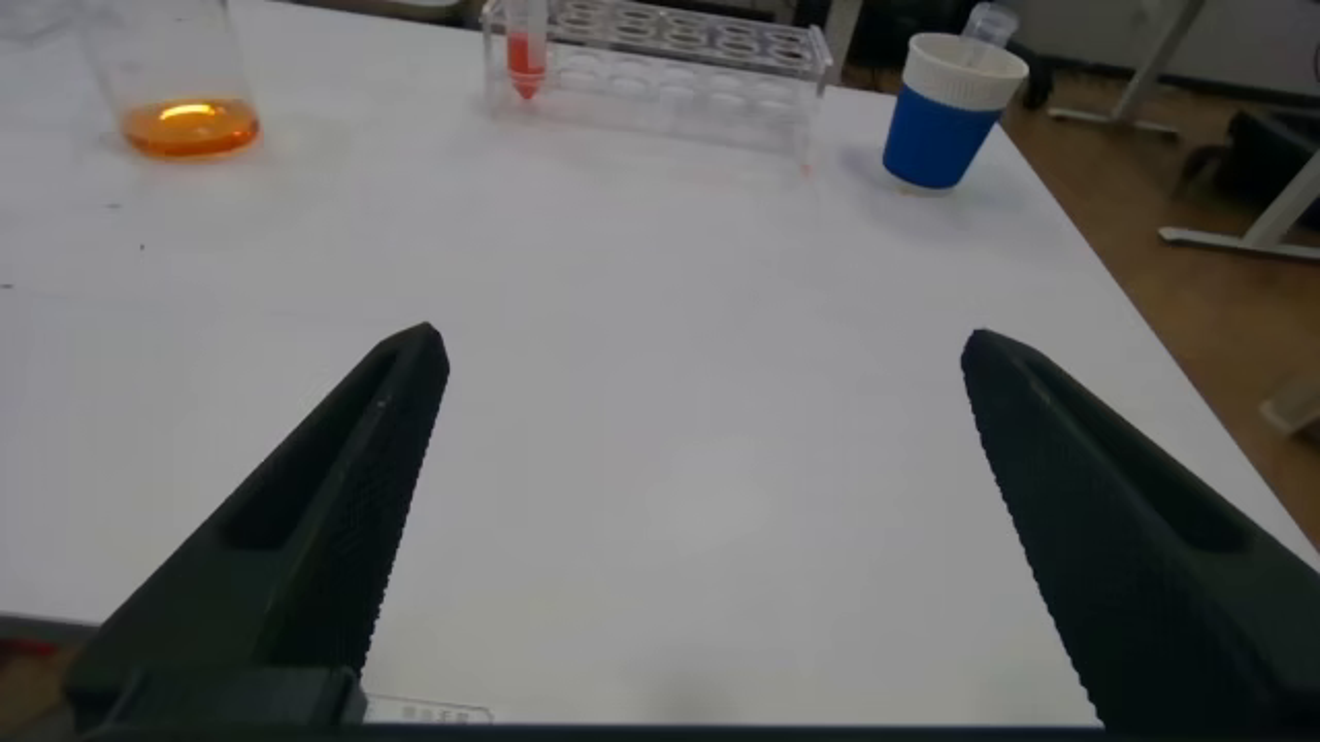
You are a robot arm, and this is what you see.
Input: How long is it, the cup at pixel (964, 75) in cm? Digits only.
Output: 10.3
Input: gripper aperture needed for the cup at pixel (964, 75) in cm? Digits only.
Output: 6.5
